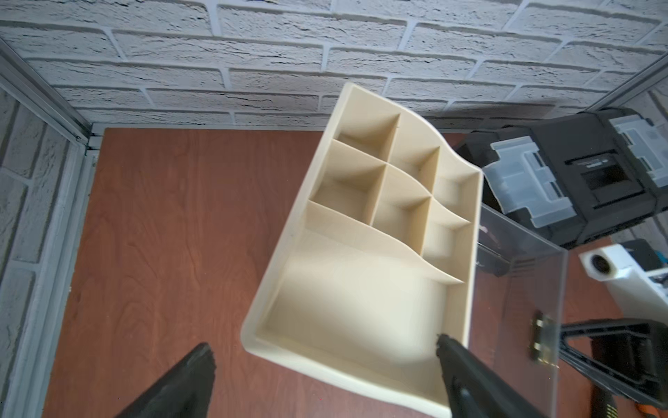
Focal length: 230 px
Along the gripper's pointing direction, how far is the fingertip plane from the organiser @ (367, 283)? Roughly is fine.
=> 88 mm
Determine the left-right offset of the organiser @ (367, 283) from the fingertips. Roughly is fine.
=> right by 32 mm
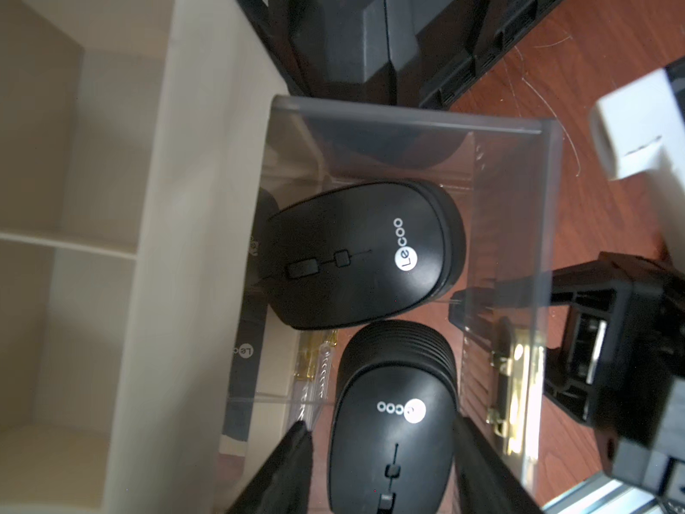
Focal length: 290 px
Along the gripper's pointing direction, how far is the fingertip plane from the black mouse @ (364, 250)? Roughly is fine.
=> 53 mm
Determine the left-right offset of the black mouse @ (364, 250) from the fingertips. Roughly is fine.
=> left by 9 mm
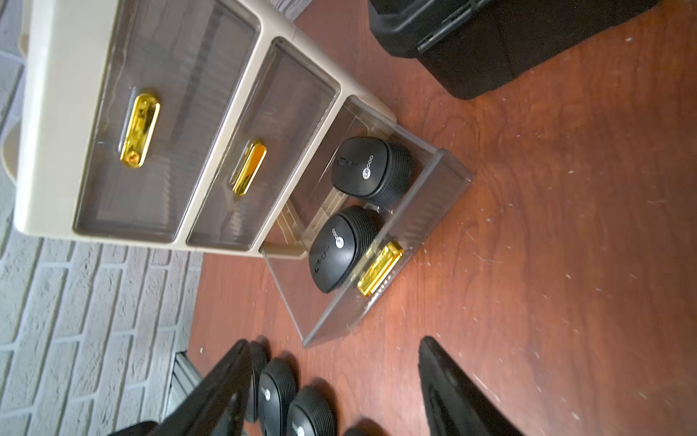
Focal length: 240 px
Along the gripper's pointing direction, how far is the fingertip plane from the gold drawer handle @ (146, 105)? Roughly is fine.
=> 107 mm
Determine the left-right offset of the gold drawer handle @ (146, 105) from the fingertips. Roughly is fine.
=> left by 125 mm
